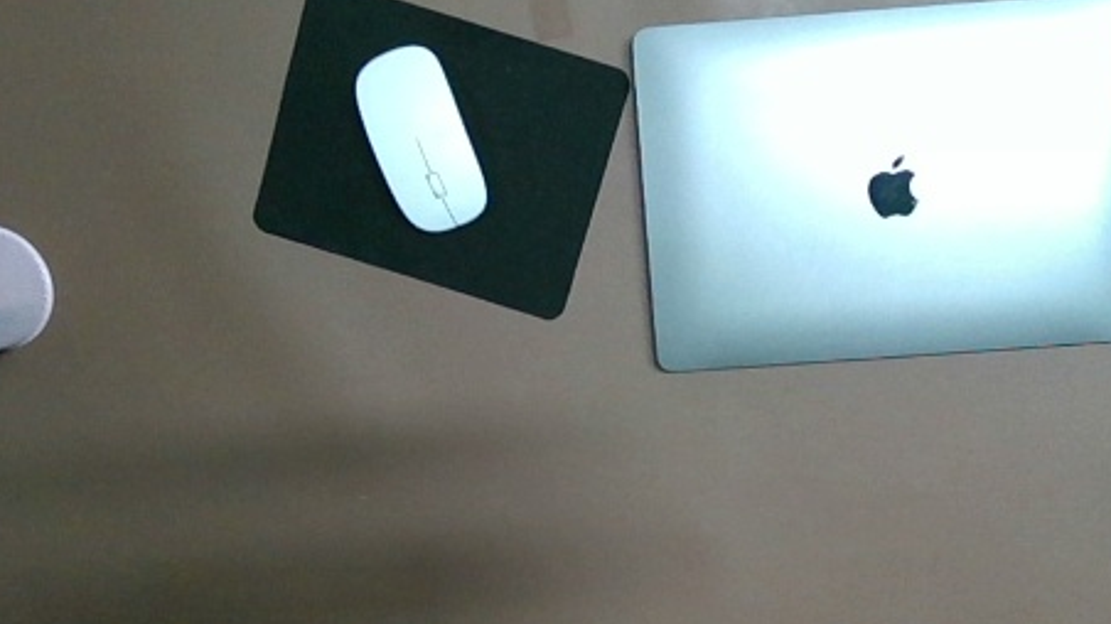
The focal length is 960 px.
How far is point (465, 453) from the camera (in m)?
0.629
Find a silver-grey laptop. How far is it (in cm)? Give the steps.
Position in the image: (888, 183)
Edge pixels: (883, 9), (908, 355)
Size in the image = sqrt((908 - 883)**2 + (355 - 9)**2) = 347 px
Actual size ~ 21.1 cm
Depth = focal length * actual size / size in the image = 960 * 21.1 / 347 = 58.4 cm
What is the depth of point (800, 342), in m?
0.605
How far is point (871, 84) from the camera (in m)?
0.577
